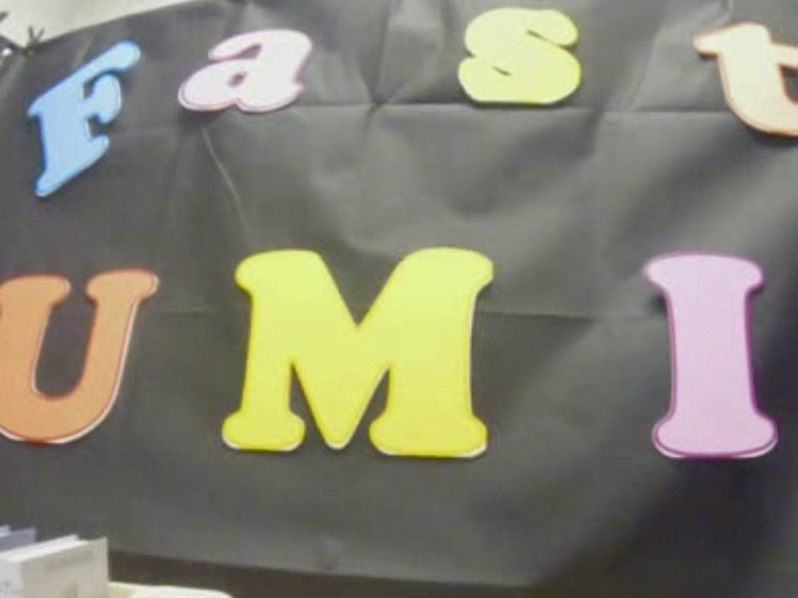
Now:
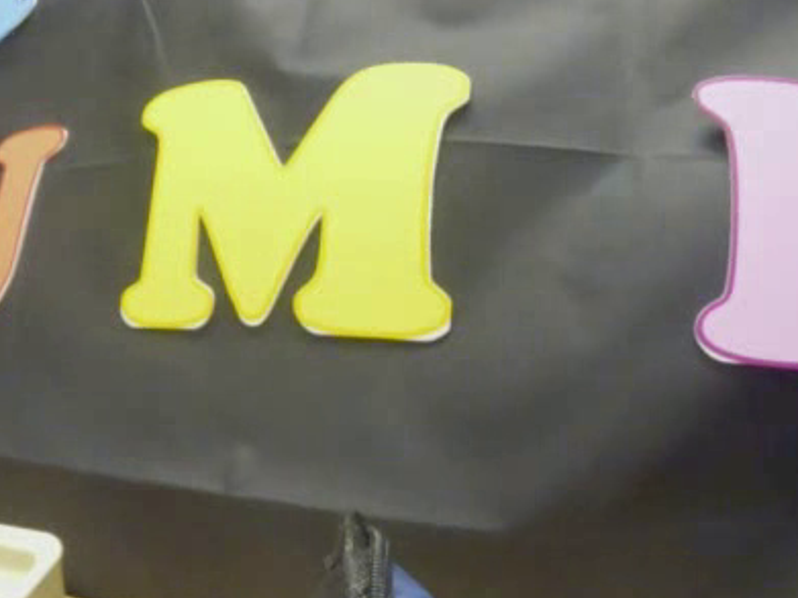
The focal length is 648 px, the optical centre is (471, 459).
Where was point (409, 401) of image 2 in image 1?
[457, 499]
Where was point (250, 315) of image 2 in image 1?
[334, 440]
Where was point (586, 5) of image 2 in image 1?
[564, 201]
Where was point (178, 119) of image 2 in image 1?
[267, 282]
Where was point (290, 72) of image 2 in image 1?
[356, 248]
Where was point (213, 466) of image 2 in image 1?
[308, 551]
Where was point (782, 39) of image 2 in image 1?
[705, 212]
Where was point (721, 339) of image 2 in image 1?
[670, 442]
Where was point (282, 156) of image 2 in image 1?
[355, 320]
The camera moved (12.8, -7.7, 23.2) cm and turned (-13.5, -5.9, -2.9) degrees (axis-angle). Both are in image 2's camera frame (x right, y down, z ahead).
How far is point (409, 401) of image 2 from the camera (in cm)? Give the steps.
Same point in image 1: (457, 499)
Lens distortion: too large to triangulate
Estimated depth: about 59.0 cm
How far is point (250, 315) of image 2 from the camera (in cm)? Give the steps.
Same point in image 1: (334, 440)
Lens distortion: too large to triangulate
Estimated depth: about 59.8 cm
